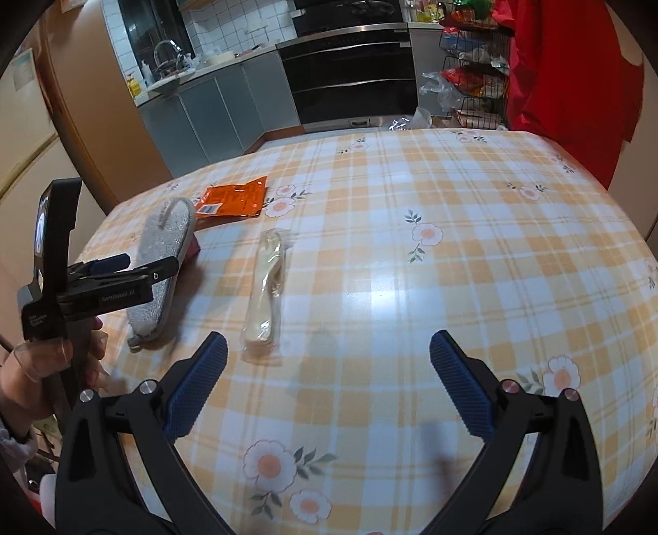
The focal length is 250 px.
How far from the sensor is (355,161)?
0.344 m

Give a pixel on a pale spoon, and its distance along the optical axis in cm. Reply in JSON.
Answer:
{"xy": [267, 288], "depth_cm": 21.0}

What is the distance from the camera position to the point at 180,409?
0.205 ft

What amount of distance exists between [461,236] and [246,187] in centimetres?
28.8

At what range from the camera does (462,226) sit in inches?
8.74

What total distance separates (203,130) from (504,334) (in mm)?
1619

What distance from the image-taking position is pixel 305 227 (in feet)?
0.876

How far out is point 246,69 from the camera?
1411mm

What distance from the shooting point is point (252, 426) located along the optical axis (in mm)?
144

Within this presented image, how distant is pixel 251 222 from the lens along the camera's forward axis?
297 mm

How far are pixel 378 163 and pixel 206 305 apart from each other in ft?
0.918

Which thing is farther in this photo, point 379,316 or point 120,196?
point 120,196

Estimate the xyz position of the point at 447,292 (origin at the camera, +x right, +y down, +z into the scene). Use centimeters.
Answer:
(9.1, 2.3, 18.1)

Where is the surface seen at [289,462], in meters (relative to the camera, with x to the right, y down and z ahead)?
(-0.026, 0.127, 0.124)

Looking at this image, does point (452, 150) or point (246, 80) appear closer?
point (452, 150)

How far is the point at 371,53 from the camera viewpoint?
1227 mm

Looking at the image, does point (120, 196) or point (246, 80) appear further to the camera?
point (246, 80)

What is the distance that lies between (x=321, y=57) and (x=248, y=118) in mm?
715
